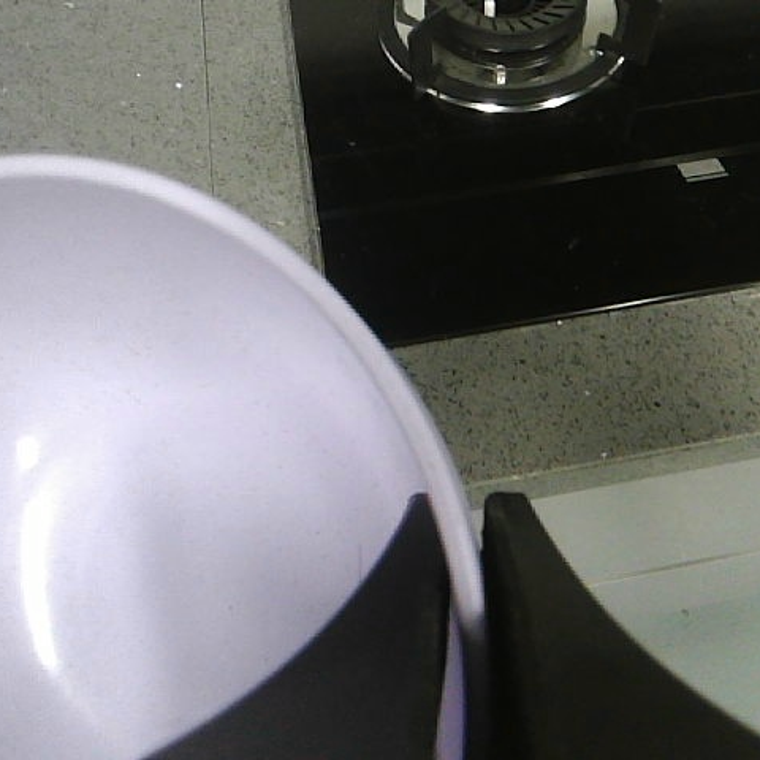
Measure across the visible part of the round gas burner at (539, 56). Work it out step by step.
Physical size ≈ 15.3 cm
Endpoints: (388, 56), (621, 56)
Size in the image = 621 - 388 = 233 px
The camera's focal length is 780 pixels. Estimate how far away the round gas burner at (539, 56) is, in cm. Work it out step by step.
Depth = focal length × physical size / size in the image = 780 × 15.3 / 233 = 51.2 cm
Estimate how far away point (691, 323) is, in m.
0.43
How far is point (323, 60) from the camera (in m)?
0.53
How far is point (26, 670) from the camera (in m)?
0.15
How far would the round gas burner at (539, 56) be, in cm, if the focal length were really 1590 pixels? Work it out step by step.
Depth = focal length × physical size / size in the image = 1590 × 15.3 / 233 = 104.4 cm
